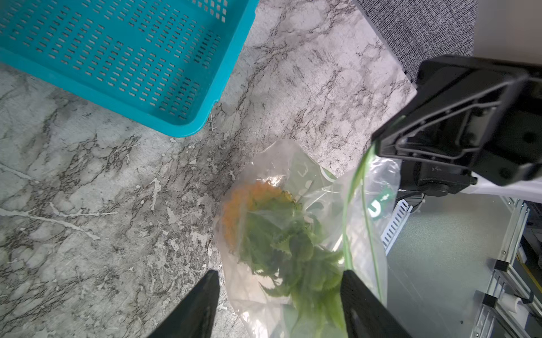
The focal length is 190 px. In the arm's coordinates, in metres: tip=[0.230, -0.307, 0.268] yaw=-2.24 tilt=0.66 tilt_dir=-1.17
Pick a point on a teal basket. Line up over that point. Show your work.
Teal basket: pixel (145, 57)
Spot straight below the gripper: (226, 217)
Gap right in the picture ≈ -0.131 m
Gap up in the picture ≈ 0.243 m
Picture right, in the arm's axes = (cos(yaw), sin(yaw)) = (cos(-2.24), sin(-2.24)) = (-0.620, -0.784)
Picture up, in the arm's axes = (-sin(yaw), cos(yaw)) = (0.784, -0.620)
Move = gap right × picture right + gap up × picture up = -0.131 × (-0.620, -0.784) + 0.243 × (0.784, -0.620) = (0.272, -0.048) m
Goal = tip + move = (0.230, -0.307) + (0.272, -0.048) = (0.502, -0.355) m
Length of the move = √(0.272² + (-0.048)²) = 0.276 m
Lined up to begin with (within 0.02 m)? 0.276 ≥ 0.02, so no
